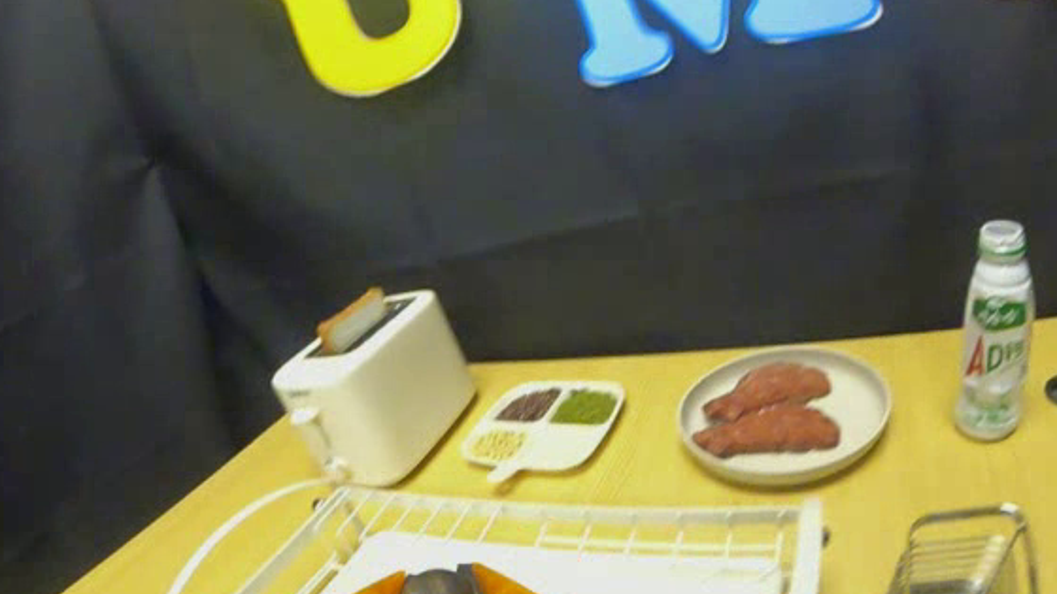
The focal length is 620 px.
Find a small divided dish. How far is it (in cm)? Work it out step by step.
Position in the image: (565, 412)
Endpoints: (464, 443), (617, 412)
Size in pixels = √((617 - 464)² + (443 - 412)²) = 156 px
Actual size ≈ 17.0 cm
Depth = focal length · actual size / size in pixels = 620 · 17.0 / 156 = 67.6 cm
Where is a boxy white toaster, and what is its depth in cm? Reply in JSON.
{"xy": [380, 396], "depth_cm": 62.7}
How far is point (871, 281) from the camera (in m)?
0.569
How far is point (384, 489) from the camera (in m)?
0.647
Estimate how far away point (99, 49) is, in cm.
97.8
